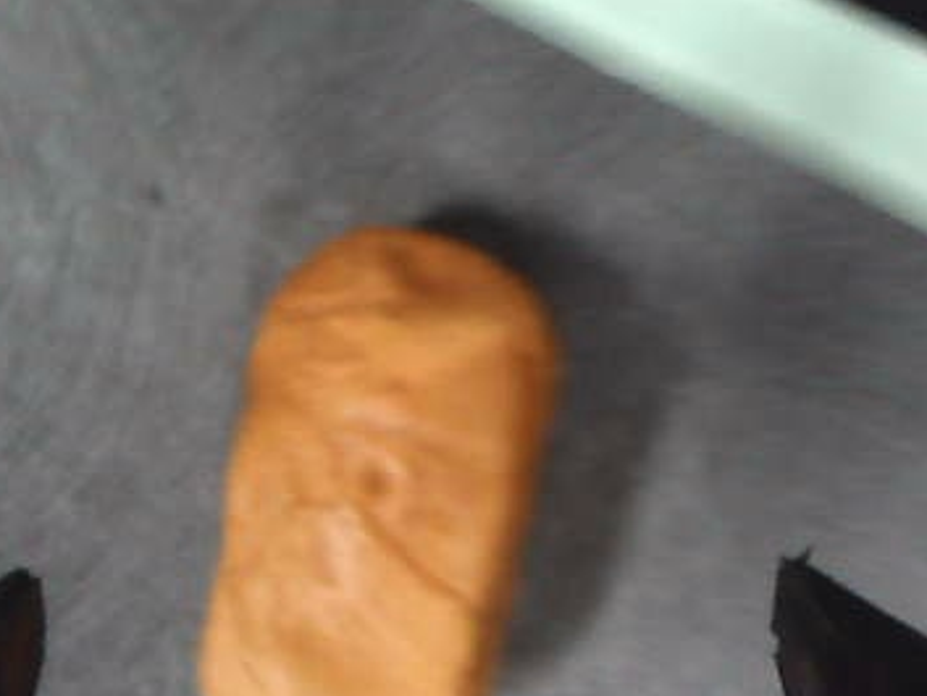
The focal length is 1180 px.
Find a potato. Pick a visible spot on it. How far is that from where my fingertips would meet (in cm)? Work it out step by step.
Where the fingertips would meet: pixel (416, 606), depth ≈ 12.3 cm
Potato: pixel (382, 508), depth ≈ 18.0 cm
Forward = object depth − fingertip depth = 18.0 − 12.3 = 5.7 cm
Right of the fingertips ≈ -0.5 cm
Down from the fingertips ≈ -0.1 cm
Straight-line distance = √(forward² + right² + down²) = √(5.7² + (-0.5)² + (-0.1)²) = 5.7 cm
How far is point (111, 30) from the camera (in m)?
0.250
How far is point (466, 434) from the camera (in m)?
0.178
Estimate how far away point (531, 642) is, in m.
0.221
